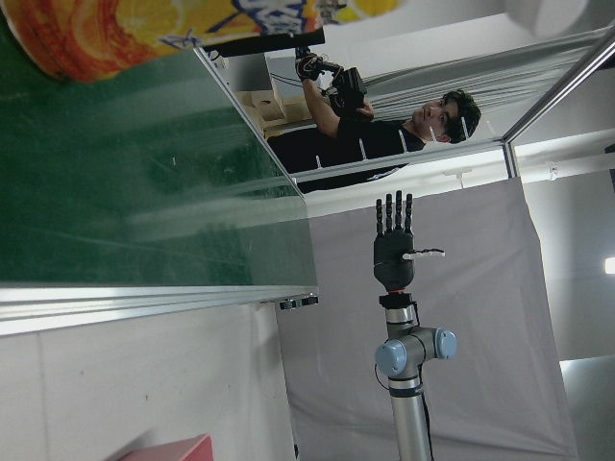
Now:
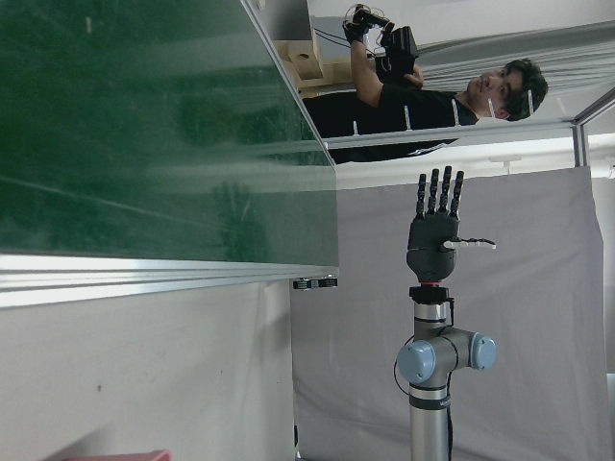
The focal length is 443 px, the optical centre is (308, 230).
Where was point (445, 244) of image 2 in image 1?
[404, 256]
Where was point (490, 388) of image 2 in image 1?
[461, 378]
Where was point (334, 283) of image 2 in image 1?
[315, 301]
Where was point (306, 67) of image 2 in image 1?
[268, 111]
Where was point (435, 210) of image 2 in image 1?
[393, 229]
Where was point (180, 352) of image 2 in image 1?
[196, 370]
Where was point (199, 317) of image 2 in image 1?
[207, 340]
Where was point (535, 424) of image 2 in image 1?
[504, 405]
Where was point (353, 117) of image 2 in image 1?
[315, 153]
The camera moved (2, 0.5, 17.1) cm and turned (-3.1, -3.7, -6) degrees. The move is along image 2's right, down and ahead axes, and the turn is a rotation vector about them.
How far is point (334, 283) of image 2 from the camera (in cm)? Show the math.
In image 1: (315, 301)
Lens distortion: small
Corrected for the turn = (315, 301) rotated by (3.1, 3.7, 6) degrees = (337, 279)
Shift in y = 279 - 283 = -4 px, too small to triangulate
Depth ~ 117.0 cm
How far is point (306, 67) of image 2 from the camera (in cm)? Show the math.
In image 1: (268, 111)
Lens distortion: small
Corrected for the turn = (268, 111) rotated by (3.1, 3.7, 6) degrees = (310, 83)
Shift in y = 83 - 67 = 16 px
Pixels from centre = 83 - 230 = -147 px
Depth = (focal length * move down - pixels from centre * move ahead) / shift = (443 * 0.5 - (-147) * 17.1) / 16 = (221.5 - (-2513.7)) / 16 = 2735.2 / 16 = 170.9 cm
